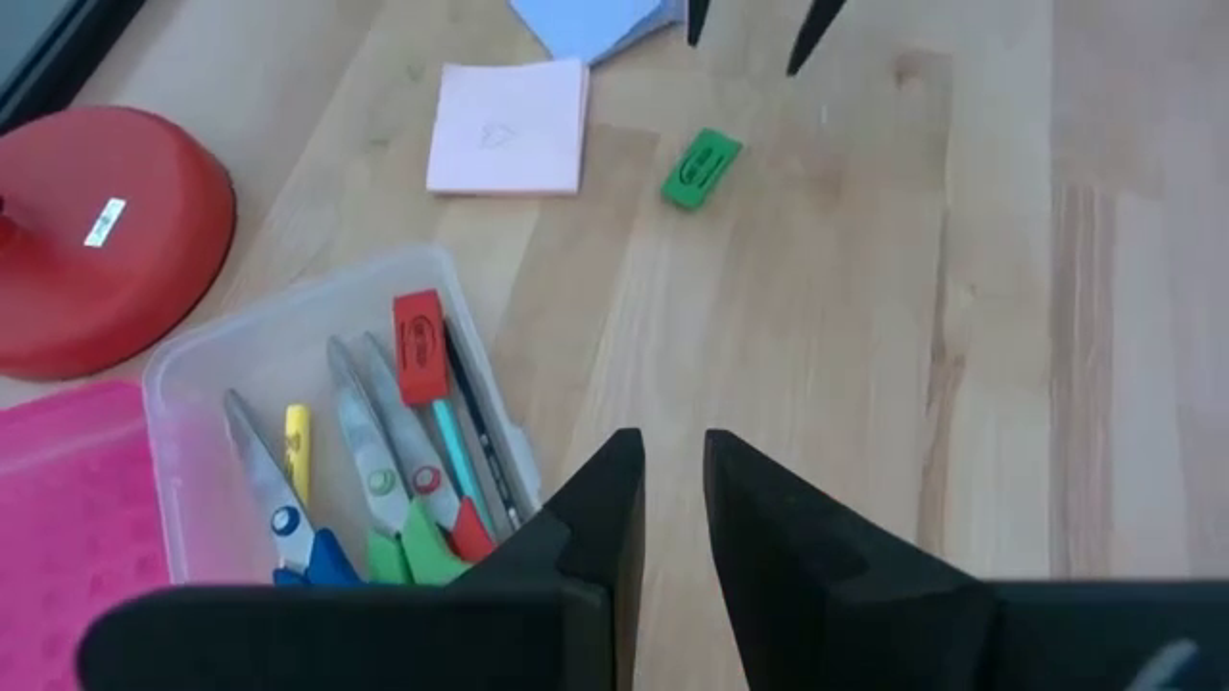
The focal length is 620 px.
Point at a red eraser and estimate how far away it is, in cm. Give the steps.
Location: (415, 308)
Opposite edges: (417, 295), (423, 404)
Span in pixels = √((423 - 417)² + (404 - 295)²) = 109 px
Physical span ≈ 4.8 cm
Distance from the camera = focal length × physical span / span in pixels = 620 × 4.8 / 109 = 27.3 cm
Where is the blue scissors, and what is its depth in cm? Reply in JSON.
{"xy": [313, 565], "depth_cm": 21.8}
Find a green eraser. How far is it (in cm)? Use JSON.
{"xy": [711, 154], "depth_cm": 30.3}
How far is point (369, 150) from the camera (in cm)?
33.1
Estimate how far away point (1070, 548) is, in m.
0.23
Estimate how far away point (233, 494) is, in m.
0.25
